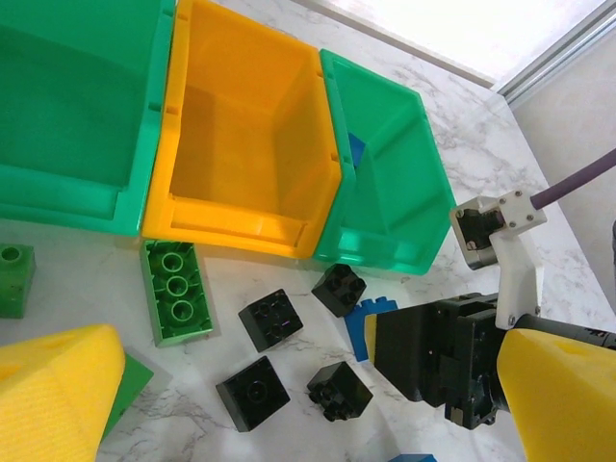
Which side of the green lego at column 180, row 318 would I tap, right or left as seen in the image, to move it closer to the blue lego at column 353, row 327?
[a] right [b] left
b
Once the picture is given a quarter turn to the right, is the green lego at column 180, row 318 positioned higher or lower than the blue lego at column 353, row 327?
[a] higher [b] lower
a
